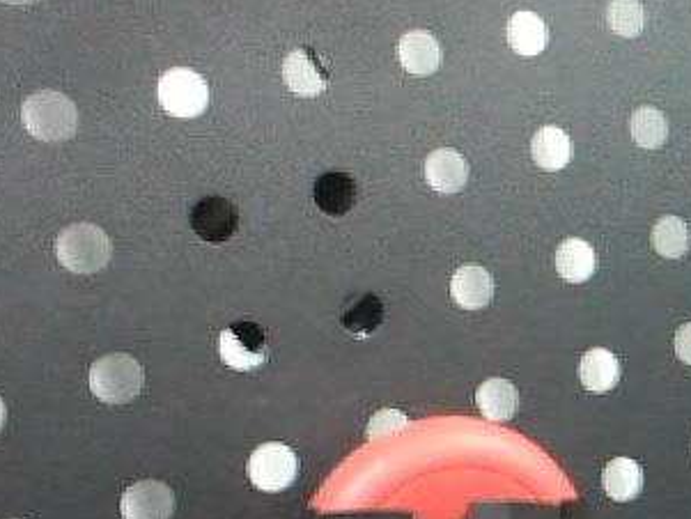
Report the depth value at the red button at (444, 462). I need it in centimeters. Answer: 12.7
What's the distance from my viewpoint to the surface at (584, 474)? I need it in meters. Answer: 0.153
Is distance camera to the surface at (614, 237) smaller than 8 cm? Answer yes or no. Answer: No
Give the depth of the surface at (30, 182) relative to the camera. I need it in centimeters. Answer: 13.5
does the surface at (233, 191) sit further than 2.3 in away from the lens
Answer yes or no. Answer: Yes
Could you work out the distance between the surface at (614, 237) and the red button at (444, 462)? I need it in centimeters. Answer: 4.6
